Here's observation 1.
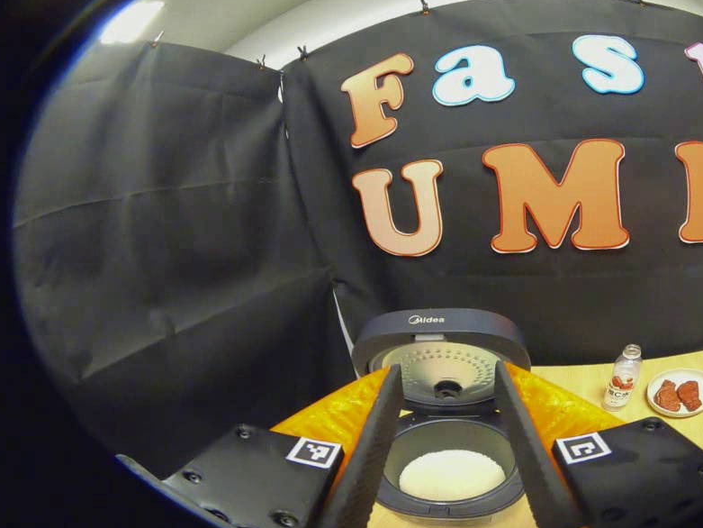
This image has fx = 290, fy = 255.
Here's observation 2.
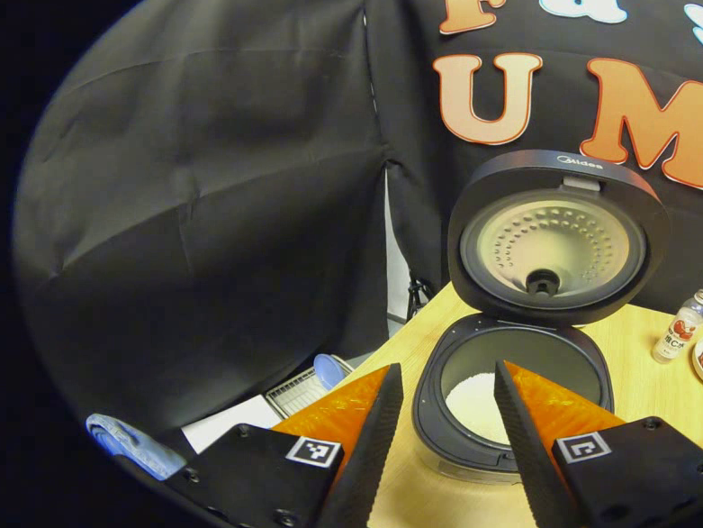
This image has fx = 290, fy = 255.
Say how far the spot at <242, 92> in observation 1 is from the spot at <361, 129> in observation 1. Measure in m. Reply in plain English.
They're about 0.542 meters apart.
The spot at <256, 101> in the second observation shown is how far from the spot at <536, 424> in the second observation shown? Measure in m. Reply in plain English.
0.784 meters or so.
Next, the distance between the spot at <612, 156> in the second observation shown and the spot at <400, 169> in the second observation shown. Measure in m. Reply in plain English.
roughly 0.761 meters
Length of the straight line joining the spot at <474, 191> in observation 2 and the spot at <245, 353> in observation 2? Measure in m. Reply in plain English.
Looks like 0.856 meters.
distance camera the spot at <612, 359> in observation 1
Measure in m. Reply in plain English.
About 0.508 meters.
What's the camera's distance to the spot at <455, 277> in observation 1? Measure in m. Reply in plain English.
Depth: 0.825 meters.
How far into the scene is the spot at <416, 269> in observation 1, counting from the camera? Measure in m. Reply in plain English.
0.919 meters, roughly.
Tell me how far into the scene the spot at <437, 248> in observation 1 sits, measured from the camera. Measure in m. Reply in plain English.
Approximately 0.837 meters.
